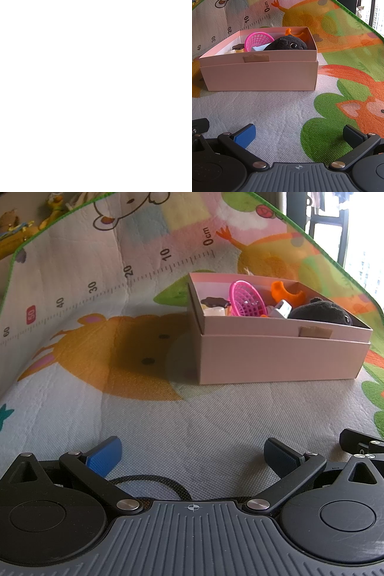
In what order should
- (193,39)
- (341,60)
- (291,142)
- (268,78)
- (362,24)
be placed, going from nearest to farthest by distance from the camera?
(291,142) < (268,78) < (341,60) < (362,24) < (193,39)

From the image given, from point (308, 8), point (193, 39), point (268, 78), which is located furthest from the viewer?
point (193, 39)

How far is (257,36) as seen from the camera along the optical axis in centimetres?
28.5

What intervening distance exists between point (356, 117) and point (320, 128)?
0.06m

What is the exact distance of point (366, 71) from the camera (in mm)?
259

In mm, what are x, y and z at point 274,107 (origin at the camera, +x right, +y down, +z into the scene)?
(-20, 16, 185)

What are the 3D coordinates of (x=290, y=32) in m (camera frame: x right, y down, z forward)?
(0.004, -0.161, 0.309)

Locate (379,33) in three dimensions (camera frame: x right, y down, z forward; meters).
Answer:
(1.997, -1.402, 2.192)

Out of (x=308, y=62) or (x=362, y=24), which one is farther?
(x=362, y=24)

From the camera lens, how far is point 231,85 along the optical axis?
0.698 feet

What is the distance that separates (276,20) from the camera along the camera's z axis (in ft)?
1.39

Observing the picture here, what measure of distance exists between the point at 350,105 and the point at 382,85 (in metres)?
0.10

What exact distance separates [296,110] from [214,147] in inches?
4.66

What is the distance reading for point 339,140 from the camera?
139 millimetres

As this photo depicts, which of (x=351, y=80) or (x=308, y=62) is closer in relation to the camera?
(x=308, y=62)

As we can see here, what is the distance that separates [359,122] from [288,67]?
0.404 ft

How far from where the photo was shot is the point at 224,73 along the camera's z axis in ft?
0.65

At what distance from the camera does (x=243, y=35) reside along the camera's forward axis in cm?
33.0

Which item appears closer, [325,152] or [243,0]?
[325,152]

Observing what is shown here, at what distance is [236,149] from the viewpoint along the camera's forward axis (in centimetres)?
7.0

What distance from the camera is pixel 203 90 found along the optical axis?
0.23 m

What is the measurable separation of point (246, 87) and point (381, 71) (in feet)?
0.96
